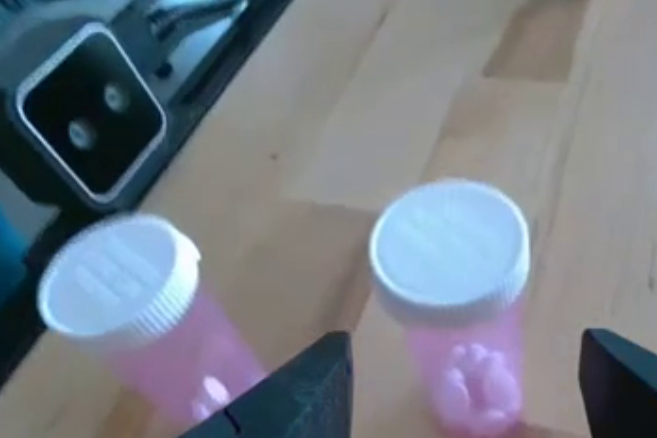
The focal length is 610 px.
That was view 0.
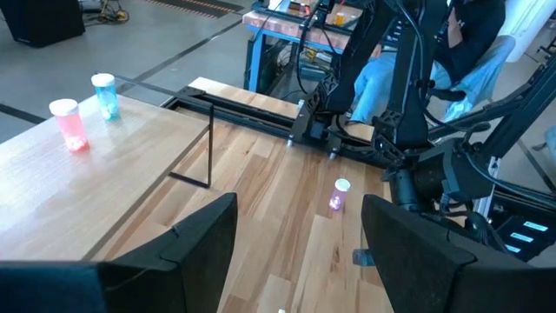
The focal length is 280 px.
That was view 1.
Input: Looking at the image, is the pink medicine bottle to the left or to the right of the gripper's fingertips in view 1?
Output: Left
